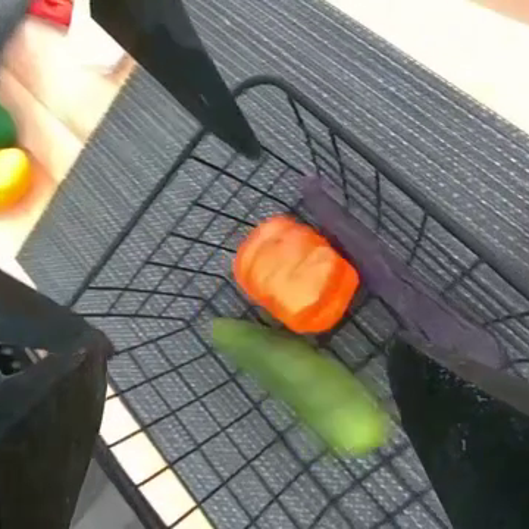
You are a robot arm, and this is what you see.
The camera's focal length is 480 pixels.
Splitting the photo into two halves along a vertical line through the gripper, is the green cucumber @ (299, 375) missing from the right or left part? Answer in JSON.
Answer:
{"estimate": "left"}
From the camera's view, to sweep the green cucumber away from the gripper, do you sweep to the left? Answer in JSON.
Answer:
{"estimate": "no"}
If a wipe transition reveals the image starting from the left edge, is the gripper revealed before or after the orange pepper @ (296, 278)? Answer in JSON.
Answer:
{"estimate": "before"}
